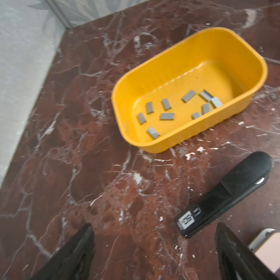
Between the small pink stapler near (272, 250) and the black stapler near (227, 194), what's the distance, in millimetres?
68 mm
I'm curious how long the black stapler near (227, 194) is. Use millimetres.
143 mm
